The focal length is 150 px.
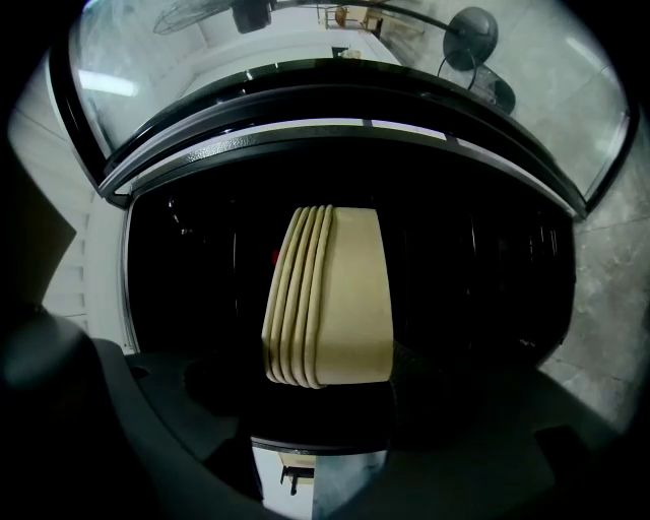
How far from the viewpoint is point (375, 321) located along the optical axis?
7.3 centimetres

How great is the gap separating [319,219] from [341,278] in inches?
1.66

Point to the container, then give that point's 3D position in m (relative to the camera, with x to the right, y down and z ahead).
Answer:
(330,295), at (0.002, 0.019, 0.080)

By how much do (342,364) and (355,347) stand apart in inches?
0.41

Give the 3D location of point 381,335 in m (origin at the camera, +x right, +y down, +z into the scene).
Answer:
(0.027, 0.038, 0.069)

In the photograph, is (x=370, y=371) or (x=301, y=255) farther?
(x=301, y=255)

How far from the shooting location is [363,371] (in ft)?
0.211

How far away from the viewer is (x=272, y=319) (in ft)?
0.247

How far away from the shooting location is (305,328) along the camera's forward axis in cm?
7.3

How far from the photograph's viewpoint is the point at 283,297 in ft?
0.259

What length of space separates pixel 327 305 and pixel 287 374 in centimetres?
4.3

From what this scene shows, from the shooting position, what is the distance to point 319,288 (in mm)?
80

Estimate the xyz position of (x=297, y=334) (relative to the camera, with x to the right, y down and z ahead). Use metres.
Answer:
(-0.015, 0.038, 0.071)

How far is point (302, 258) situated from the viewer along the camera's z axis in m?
0.089

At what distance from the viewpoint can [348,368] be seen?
0.065 meters

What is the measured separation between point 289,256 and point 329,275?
26 mm
